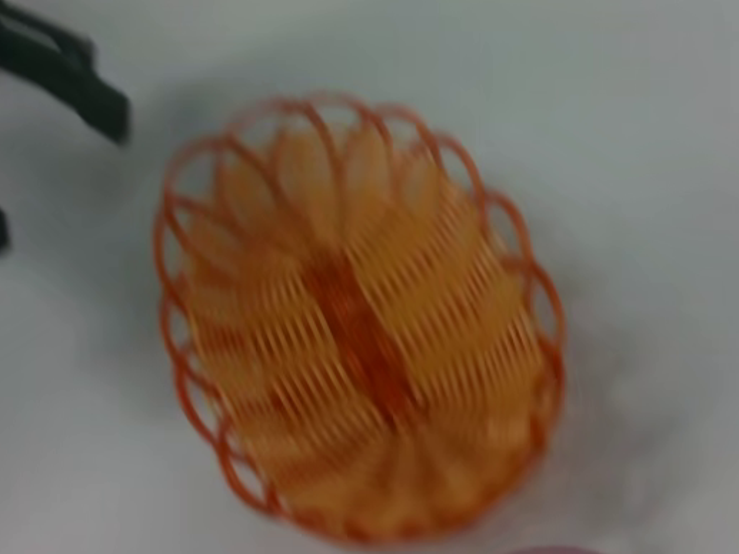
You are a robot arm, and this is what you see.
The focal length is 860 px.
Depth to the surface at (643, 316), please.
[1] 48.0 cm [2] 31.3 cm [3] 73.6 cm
[2]
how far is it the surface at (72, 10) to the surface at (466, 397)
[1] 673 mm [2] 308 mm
[2]
